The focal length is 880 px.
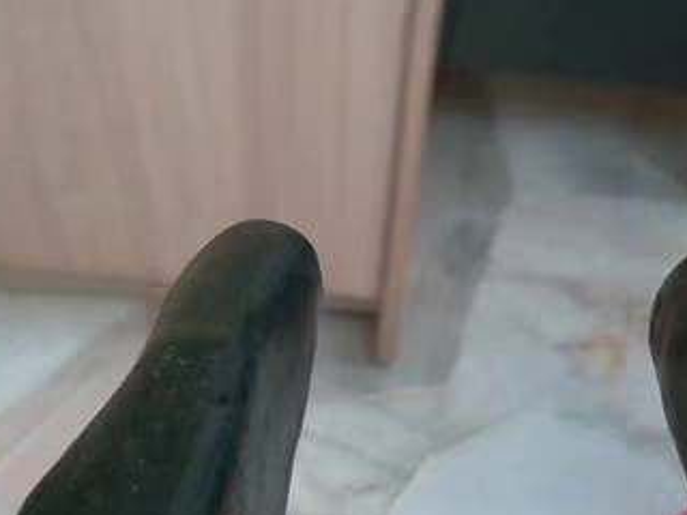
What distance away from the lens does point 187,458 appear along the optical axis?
0.205ft

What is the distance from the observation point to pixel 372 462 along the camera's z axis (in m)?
0.73

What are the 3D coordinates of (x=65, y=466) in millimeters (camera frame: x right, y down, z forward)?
(-20, 15, 65)

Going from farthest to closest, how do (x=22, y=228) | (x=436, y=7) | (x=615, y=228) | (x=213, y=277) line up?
(x=615, y=228)
(x=22, y=228)
(x=436, y=7)
(x=213, y=277)

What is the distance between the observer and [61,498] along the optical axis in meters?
0.06

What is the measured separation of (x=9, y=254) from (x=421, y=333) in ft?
1.19

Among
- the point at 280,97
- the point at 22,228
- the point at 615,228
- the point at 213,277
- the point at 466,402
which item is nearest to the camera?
the point at 213,277

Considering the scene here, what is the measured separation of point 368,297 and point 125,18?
0.979ft

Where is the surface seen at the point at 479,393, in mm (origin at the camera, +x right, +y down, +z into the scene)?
(125, 124, 784)

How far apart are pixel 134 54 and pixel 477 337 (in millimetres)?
419

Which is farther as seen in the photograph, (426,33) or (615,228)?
(615,228)

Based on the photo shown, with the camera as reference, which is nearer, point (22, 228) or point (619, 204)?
point (22, 228)

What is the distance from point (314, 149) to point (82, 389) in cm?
31.1

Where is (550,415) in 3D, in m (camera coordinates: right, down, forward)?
(0.187, 0.142, 0.770)

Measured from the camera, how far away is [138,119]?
61.1cm

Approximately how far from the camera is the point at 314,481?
71.5 cm

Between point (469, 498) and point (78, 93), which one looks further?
point (469, 498)

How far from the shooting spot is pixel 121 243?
706mm

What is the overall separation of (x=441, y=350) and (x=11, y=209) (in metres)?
0.39

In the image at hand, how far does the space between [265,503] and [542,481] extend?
2.263ft

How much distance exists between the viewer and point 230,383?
70 millimetres

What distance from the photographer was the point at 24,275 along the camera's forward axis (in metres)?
0.76

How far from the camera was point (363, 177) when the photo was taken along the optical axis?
63.4 centimetres
